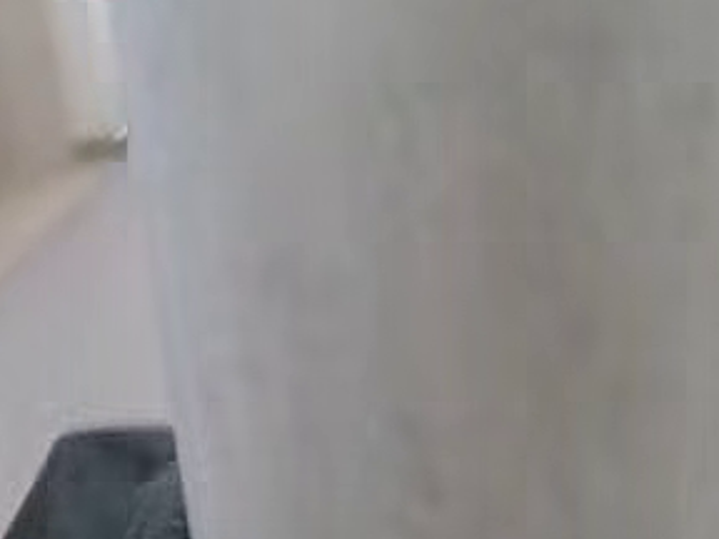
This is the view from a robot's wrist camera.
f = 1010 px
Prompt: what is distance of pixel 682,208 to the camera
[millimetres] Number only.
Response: 51

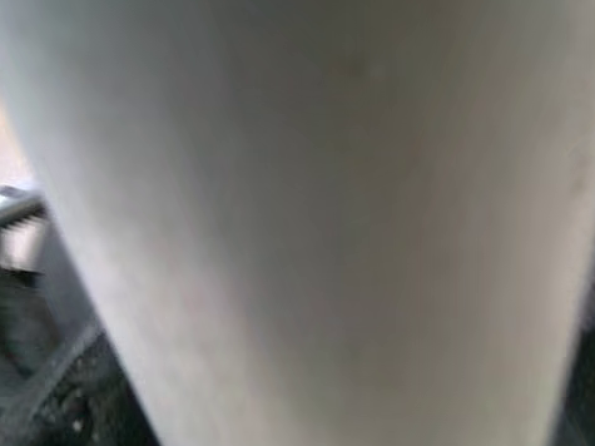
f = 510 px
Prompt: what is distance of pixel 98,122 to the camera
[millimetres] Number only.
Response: 43

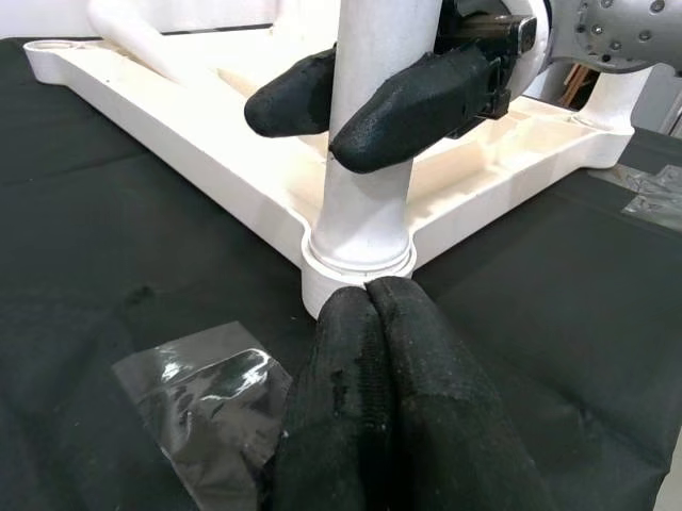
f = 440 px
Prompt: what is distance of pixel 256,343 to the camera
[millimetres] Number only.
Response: 206

